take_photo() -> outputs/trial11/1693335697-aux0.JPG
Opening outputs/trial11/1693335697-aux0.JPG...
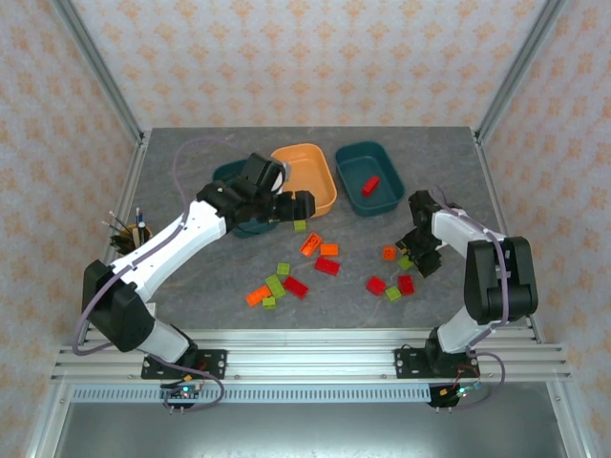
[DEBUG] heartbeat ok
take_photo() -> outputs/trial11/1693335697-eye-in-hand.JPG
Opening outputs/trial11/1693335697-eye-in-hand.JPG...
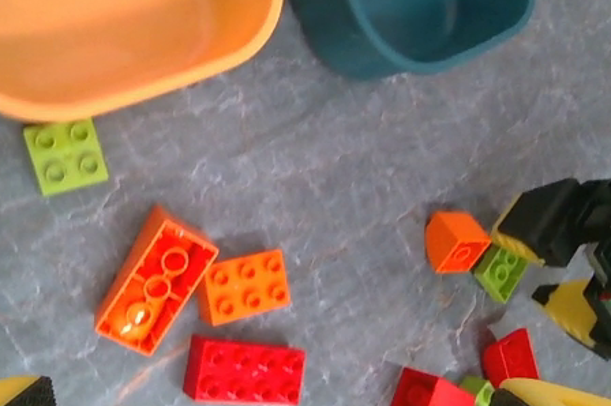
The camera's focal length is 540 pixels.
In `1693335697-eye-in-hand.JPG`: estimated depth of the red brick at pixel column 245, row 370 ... 29cm
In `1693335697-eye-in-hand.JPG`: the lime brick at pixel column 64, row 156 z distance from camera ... 25cm
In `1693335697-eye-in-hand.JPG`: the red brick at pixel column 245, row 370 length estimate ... 7cm
